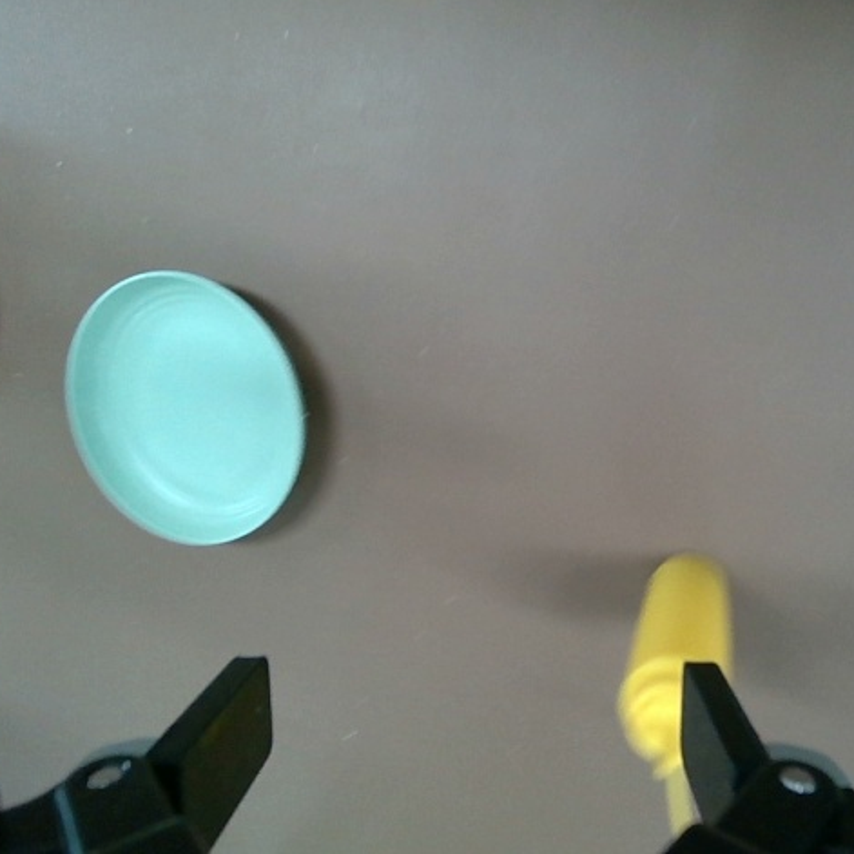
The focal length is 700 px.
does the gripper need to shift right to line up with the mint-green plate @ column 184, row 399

No.

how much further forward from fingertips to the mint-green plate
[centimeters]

That'd be 36.4 cm.

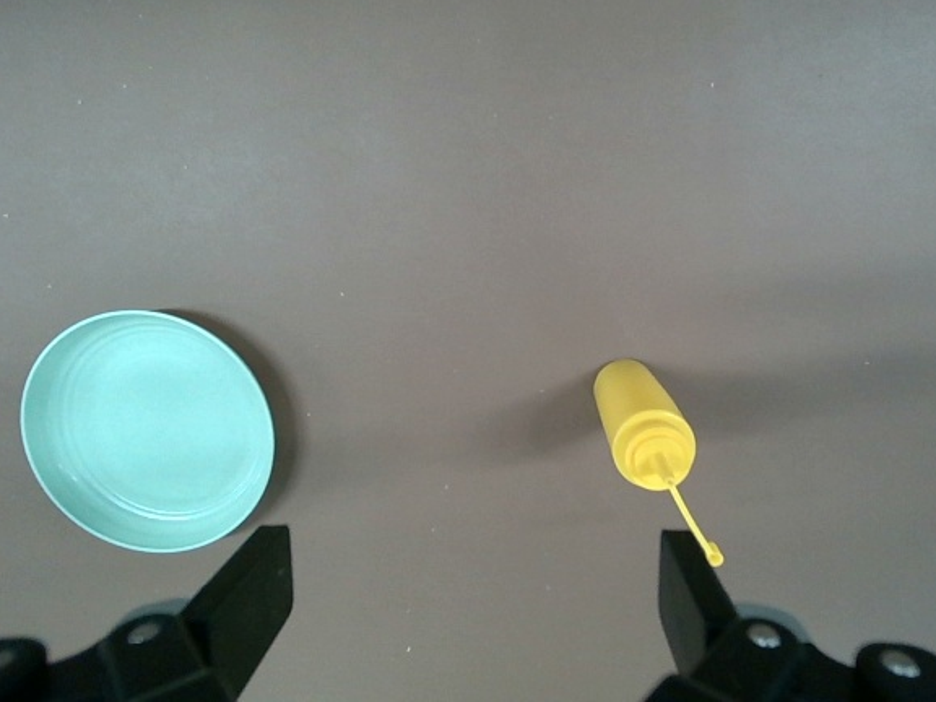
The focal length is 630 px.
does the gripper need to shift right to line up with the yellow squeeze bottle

Yes.

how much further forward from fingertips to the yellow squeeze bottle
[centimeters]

That'd be 18.2 cm.

